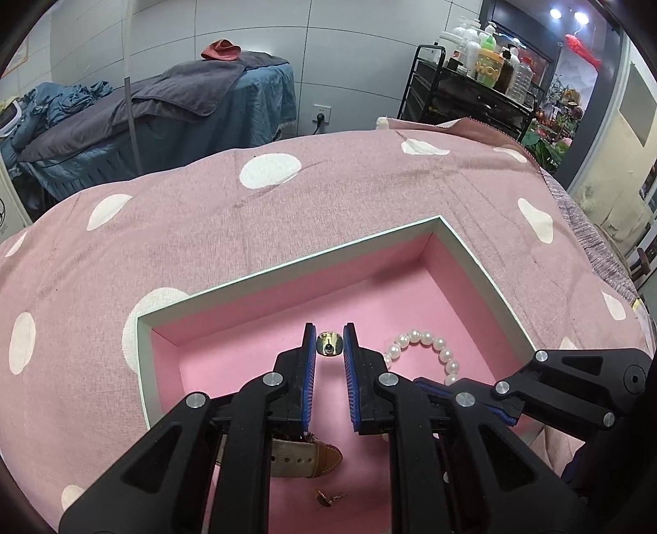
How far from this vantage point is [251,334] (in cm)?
15.4

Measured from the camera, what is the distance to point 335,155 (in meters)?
0.28

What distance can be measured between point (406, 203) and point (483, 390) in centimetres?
18.1

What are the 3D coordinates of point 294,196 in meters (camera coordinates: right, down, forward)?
(-0.031, -0.063, 0.226)

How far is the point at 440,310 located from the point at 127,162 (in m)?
0.89

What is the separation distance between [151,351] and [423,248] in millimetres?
191

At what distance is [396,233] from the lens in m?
0.15

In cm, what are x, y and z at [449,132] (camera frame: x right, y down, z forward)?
(21.3, -23.3, 36.1)

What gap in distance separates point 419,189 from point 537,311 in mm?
168

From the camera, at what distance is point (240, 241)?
0.20 metres

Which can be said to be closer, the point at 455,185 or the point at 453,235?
the point at 453,235

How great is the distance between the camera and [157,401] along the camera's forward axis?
0.09 metres

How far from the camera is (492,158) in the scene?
0.29m

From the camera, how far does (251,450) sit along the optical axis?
49 mm

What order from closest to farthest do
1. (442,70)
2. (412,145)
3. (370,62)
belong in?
1. (412,145)
2. (442,70)
3. (370,62)

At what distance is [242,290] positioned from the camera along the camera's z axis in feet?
0.43

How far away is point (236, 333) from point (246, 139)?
673 millimetres

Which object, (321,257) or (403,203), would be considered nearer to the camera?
(321,257)

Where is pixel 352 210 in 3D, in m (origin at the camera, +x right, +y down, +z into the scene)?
(0.022, -0.048, 0.220)

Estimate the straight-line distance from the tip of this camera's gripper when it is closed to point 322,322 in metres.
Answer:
0.03

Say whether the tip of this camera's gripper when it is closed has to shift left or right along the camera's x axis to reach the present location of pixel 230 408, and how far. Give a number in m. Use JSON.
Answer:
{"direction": "left", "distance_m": 0.032}

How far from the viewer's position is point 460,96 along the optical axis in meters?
0.53

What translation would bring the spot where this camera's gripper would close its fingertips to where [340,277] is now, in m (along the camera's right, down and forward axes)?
(0.008, -0.027, 0.031)

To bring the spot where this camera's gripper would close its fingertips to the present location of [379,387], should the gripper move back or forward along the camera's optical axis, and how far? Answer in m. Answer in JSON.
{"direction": "back", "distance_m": 0.055}

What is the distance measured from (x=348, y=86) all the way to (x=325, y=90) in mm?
112

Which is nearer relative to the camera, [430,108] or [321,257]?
[321,257]

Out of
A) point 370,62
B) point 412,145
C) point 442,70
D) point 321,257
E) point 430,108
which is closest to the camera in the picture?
point 321,257
